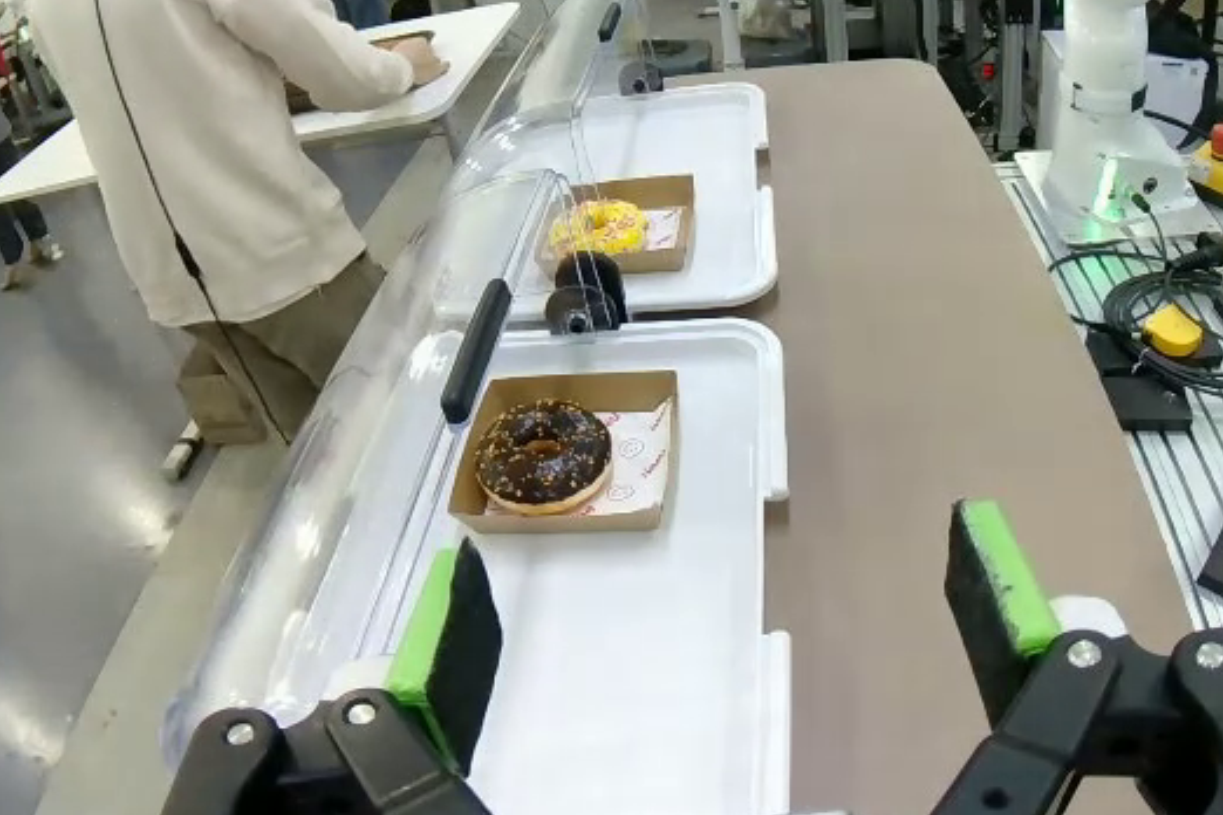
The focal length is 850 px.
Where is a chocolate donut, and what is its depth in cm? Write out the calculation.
Location: (544, 455)
Edge pixels: (476, 457), (610, 457)
Size in the image = 610 - 476 = 134 px
Real size ~ 9.1 cm
Depth = focal length * real size / size in the image = 850 * 9.1 / 134 = 57.7 cm
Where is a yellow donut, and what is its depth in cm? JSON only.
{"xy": [603, 223], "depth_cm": 78.2}
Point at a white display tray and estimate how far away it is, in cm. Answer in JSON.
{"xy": [706, 134], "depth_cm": 94.9}
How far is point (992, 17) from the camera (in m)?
2.652
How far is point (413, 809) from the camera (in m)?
0.084
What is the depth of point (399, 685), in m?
0.108
